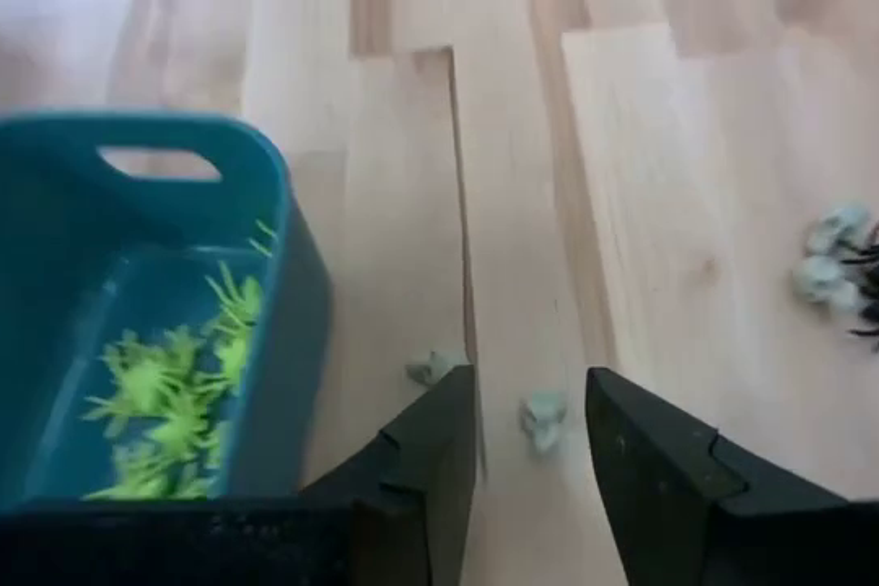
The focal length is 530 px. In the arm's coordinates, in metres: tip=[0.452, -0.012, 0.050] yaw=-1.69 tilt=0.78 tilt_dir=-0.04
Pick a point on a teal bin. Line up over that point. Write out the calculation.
Teal bin: at (57, 212)
Going straight down, the gripper lands at: (533, 431)
Offset right in the picture ≈ -0.140 m
Offset up in the picture ≈ 0.061 m
Picture right, in the arm's axes = (cos(yaw), sin(yaw)) = (cos(-1.69), sin(-1.69)) = (-0.119, -0.993)
Picture up, in the arm's axes = (-sin(yaw), cos(yaw)) = (0.993, -0.119)
Move = offset right * picture right + offset up * picture up = -0.140 * (-0.119, -0.993) + 0.061 * (0.993, -0.119) = (0.077, 0.132) m
New position = tip + move = (0.452, -0.012) + (0.077, 0.132) = (0.529, 0.120) m
Distance to move = sqrt(0.077^2 + 0.132^2) = 0.153 m
Lined up to begin with (within 0.02 m)? 0.153 >= 0.02, so no
